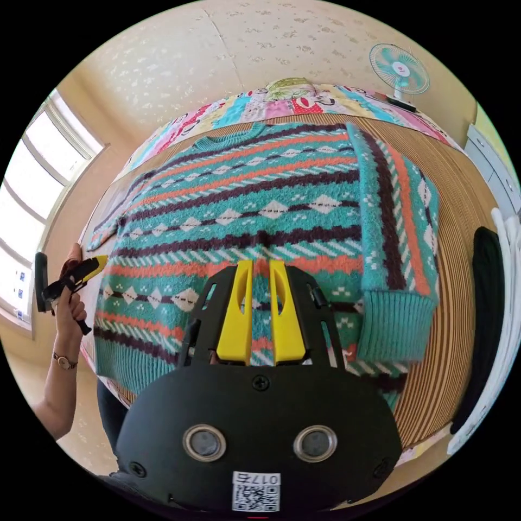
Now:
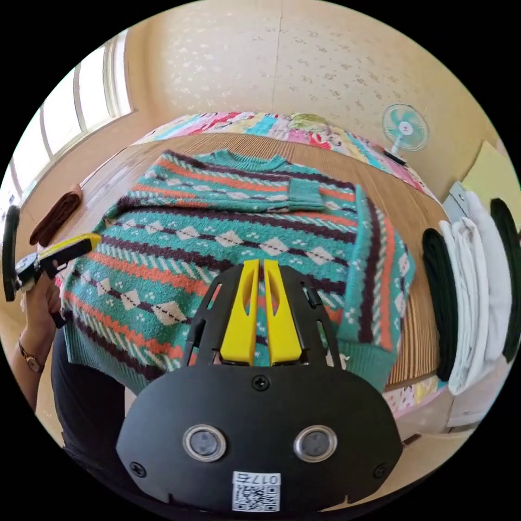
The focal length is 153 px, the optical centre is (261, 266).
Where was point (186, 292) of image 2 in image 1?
[199, 276]
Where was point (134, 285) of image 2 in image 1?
[155, 284]
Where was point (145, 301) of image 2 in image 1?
[164, 295]
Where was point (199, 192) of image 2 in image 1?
[191, 182]
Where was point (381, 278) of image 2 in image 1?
[402, 211]
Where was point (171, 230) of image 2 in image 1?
[175, 227]
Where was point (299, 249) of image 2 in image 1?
[300, 204]
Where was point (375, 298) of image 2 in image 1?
[399, 235]
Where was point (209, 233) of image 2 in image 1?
[209, 217]
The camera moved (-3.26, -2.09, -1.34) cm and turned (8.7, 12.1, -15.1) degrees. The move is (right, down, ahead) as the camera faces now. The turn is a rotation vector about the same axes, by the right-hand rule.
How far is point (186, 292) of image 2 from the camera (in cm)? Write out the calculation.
Match in image 1: (199, 276)
Lens distortion: too large to triangulate
Estimated depth: about 19.6 cm
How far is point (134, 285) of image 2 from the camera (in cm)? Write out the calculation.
Match in image 1: (155, 284)
Lens distortion: too large to triangulate
Estimated depth: about 18.9 cm
